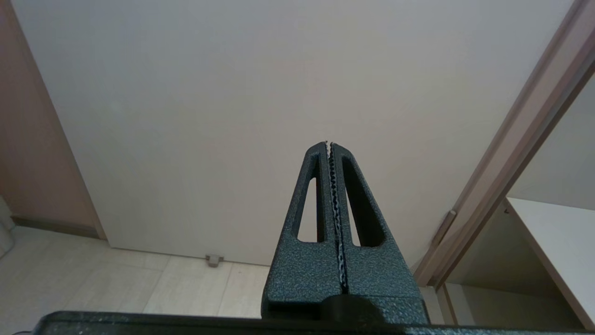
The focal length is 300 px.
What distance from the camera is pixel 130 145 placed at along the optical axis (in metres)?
0.69

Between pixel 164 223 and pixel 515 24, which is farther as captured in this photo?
pixel 164 223

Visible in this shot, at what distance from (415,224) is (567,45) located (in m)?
0.48

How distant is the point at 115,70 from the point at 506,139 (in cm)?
80.2

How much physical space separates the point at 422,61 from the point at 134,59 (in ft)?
1.76

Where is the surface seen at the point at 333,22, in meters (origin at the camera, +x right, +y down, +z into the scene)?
(0.060, -0.248, 0.506)

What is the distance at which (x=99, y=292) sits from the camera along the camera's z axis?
2.669 feet

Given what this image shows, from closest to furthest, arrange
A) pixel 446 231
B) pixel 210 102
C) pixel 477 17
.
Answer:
1. pixel 477 17
2. pixel 210 102
3. pixel 446 231

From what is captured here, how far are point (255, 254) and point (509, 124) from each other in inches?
28.09

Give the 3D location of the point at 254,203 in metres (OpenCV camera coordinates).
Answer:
(-0.111, 0.089, 0.767)

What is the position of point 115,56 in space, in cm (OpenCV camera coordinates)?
(-34.8, -21.4, 56.7)

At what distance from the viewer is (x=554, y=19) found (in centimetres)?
48.8

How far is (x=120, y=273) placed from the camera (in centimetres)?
86.0

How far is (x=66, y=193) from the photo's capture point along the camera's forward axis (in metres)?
0.86

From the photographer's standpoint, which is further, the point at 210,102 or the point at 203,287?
the point at 203,287

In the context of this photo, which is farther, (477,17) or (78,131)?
(78,131)

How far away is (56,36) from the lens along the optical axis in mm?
551

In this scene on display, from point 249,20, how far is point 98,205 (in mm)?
658

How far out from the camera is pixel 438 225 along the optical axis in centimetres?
78.4

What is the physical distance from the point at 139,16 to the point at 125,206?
50.5 centimetres

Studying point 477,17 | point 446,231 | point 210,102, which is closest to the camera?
point 477,17

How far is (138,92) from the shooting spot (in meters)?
0.61

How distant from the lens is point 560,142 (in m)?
0.61
